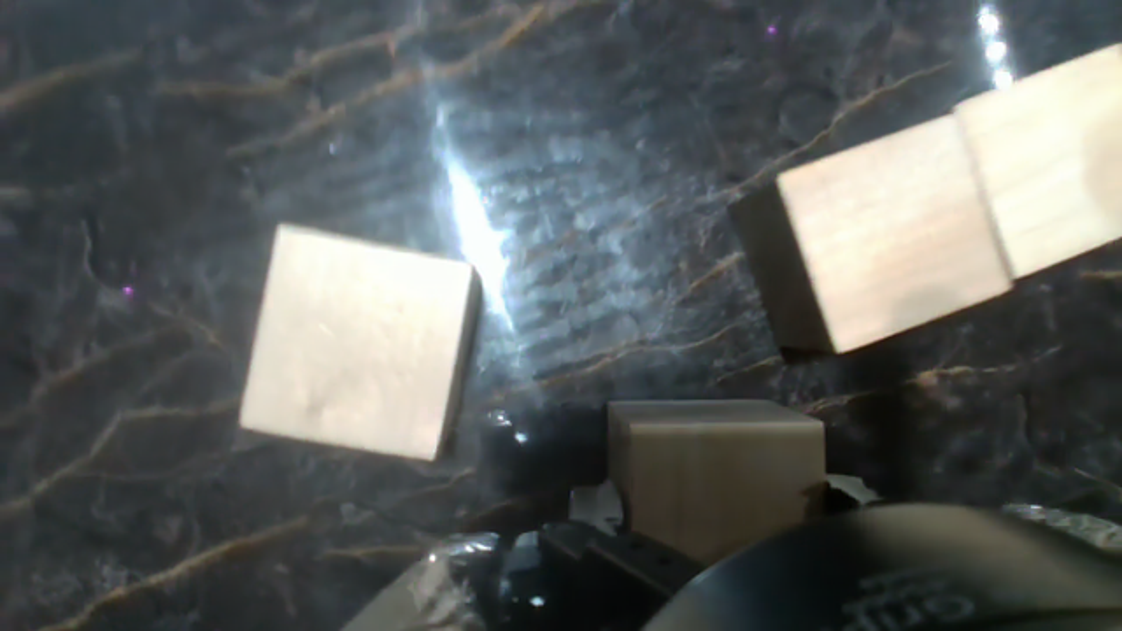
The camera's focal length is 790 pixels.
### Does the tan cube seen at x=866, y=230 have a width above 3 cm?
Yes

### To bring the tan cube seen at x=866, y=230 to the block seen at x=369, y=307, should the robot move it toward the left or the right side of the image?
Left

